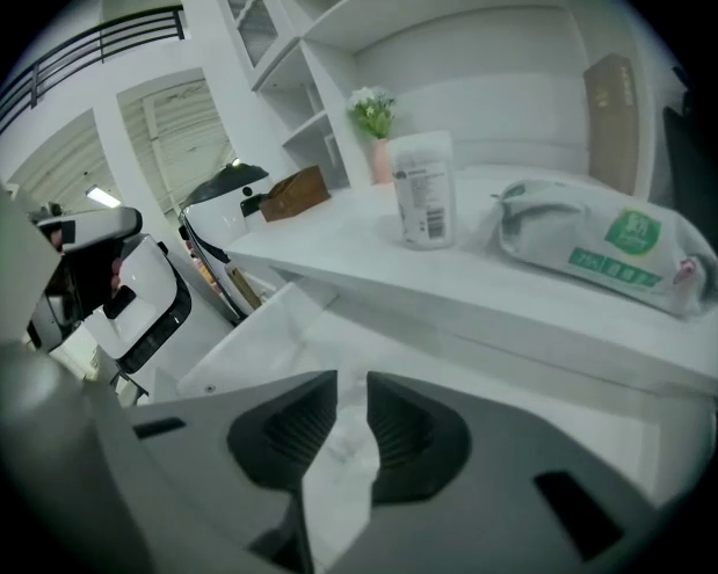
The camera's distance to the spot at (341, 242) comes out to 0.19 metres.
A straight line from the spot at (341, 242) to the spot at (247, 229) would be 0.82 metres long.
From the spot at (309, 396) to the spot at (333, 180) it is 0.84 metres.
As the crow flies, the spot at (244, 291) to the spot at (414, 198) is 0.66 metres.
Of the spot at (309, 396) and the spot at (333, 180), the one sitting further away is the spot at (333, 180).
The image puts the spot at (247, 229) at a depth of 0.76 metres.
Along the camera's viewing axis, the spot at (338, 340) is 0.25 metres out.
